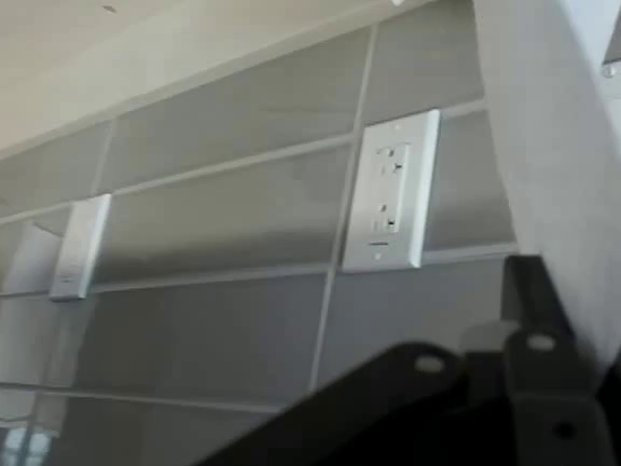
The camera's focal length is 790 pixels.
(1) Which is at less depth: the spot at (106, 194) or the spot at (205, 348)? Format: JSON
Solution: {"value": "spot at (205, 348)"}
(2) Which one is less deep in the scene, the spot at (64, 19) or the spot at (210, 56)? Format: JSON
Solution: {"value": "spot at (210, 56)"}
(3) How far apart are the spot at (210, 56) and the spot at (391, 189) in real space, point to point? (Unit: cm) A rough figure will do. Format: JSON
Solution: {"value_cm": 31}
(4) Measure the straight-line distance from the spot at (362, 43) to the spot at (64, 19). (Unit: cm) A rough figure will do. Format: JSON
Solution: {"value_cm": 46}
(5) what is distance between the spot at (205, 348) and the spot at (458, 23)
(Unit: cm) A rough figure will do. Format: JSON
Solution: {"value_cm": 32}
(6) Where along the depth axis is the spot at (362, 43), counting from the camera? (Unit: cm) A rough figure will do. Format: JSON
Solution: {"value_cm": 62}
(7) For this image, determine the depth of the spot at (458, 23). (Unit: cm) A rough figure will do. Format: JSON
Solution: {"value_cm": 55}
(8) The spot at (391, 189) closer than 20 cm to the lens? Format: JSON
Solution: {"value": false}
